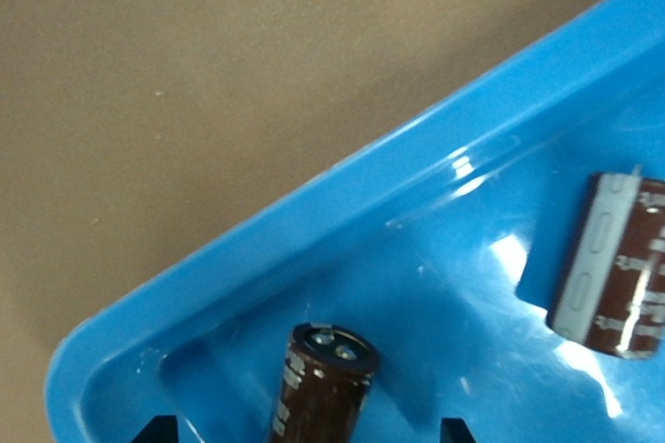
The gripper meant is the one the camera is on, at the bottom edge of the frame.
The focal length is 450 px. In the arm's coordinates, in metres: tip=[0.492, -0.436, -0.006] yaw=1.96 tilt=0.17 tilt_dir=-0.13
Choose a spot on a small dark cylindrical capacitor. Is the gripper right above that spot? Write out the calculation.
Small dark cylindrical capacitor: at (329, 368)
Spot straight below the gripper: (309, 441)
Error right in the picture ≈ 0.012 m
Error up in the picture ≈ 0.043 m
Picture right, in the arm's axes = (cos(yaw), sin(yaw)) = (cos(1.96), sin(1.96)) = (-0.379, 0.925)
Picture up, in the arm's axes = (-sin(yaw), cos(yaw)) = (-0.925, -0.379)
Move = error right × picture right + error up × picture up = 0.012 × (-0.379, 0.925) + 0.043 × (-0.925, -0.379) = (-0.044, -0.005) m
Target = tip + move = (0.492, -0.436) + (-0.044, -0.005) = (0.448, -0.441) m
Distance to move = √((-0.044)² + (-0.005)²) = 0.044 m
Lined up (within 0.02 m)? 0.044 ≥ 0.02, so no
